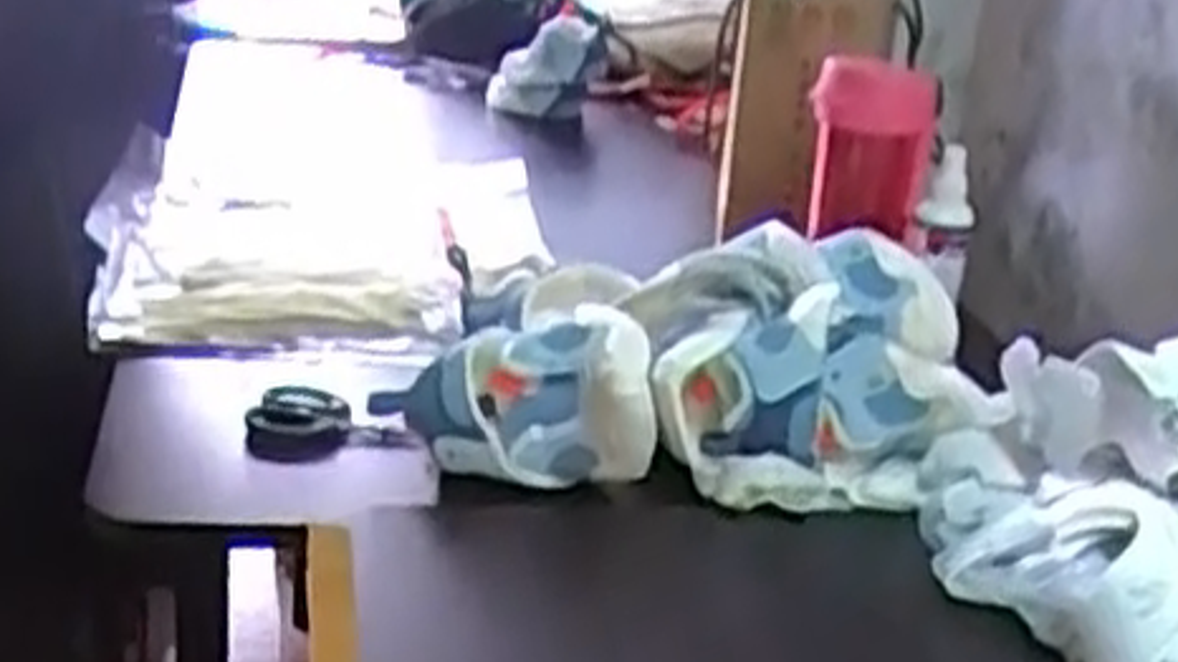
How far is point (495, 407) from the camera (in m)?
0.828
